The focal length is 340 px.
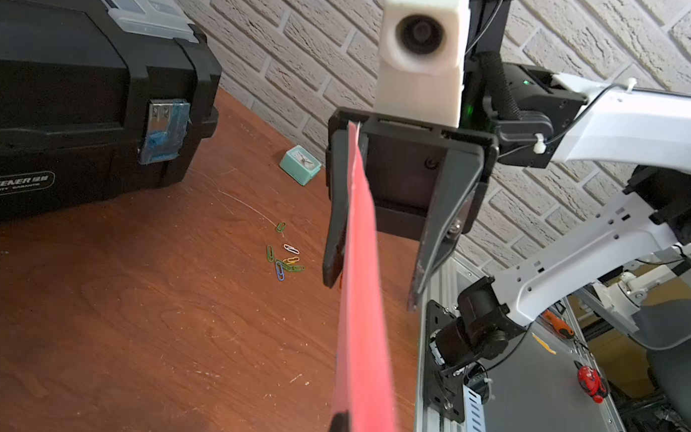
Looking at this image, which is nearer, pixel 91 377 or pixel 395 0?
pixel 395 0

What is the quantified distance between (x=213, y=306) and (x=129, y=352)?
0.091 m

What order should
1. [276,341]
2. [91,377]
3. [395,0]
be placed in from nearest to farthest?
[395,0] < [91,377] < [276,341]

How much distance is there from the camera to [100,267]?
0.345 m

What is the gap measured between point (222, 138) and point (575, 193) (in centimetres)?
68.8

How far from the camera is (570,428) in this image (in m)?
0.608

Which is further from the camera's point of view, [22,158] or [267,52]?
[267,52]

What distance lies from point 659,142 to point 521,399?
46.0cm

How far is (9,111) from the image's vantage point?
259 mm

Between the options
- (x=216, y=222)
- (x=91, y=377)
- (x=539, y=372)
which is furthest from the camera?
(x=539, y=372)

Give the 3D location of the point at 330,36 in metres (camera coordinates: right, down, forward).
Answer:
(-0.027, -0.313, 0.646)

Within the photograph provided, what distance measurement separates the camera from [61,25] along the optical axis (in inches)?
10.78

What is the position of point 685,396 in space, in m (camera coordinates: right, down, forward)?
(1.338, 0.665, 1.259)

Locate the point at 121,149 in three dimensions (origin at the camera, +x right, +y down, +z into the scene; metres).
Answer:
(-0.225, -0.062, 0.346)

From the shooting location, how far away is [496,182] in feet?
2.285

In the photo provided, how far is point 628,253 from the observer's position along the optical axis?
37.4 centimetres

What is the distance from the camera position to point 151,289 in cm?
35.7

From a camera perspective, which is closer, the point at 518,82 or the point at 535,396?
the point at 518,82

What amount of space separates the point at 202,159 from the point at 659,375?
1.870 meters

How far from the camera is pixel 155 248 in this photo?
389 mm

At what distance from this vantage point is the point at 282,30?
2.171ft

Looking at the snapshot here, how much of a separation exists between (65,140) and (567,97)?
16.88 inches

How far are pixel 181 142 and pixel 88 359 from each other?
21.9 centimetres
